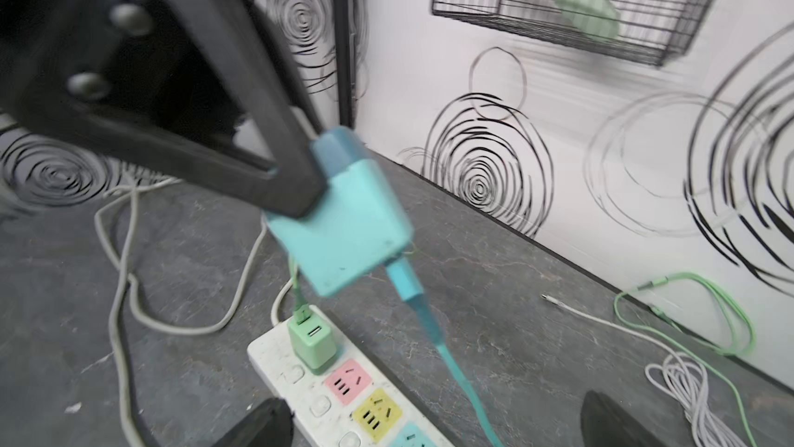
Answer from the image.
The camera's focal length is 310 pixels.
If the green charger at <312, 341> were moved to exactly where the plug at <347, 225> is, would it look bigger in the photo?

Yes

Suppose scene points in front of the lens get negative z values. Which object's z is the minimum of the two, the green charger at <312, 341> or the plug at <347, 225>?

The green charger

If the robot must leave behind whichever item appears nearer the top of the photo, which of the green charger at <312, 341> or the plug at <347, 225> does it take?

The green charger

